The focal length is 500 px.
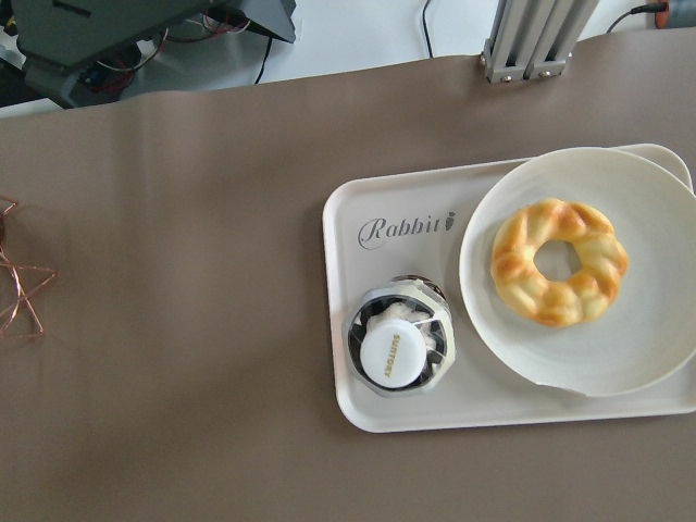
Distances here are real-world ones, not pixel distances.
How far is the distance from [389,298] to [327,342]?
0.100 m

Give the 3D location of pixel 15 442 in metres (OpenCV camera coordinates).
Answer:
(-0.309, 0.169, 0.464)

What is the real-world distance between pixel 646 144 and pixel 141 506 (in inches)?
20.96

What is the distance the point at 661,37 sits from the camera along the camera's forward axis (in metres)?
0.427

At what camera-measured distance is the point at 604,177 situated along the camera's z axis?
0.405 m

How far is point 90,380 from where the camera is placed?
1.516 feet

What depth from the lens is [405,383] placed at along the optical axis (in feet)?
1.092

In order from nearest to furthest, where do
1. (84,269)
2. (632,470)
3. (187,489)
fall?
(632,470) → (187,489) → (84,269)

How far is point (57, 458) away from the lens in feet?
1.499

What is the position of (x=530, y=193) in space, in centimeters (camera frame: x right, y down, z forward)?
(14.8, -5.5, 41.3)

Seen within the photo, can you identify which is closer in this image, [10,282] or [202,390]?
[202,390]

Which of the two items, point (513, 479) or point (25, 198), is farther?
point (25, 198)

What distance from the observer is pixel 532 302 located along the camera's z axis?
394 mm

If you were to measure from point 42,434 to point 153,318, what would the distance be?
0.149 m

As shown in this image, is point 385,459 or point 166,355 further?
point 166,355

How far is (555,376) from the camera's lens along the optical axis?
400 millimetres

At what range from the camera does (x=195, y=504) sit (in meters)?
0.434

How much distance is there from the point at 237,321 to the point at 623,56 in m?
0.407

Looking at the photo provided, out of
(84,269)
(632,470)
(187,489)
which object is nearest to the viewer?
(632,470)

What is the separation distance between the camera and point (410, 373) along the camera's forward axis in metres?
0.329

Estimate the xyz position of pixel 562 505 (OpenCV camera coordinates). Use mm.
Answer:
(167, 192, 392)

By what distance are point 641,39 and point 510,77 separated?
11.6 centimetres

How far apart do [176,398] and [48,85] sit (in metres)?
0.334
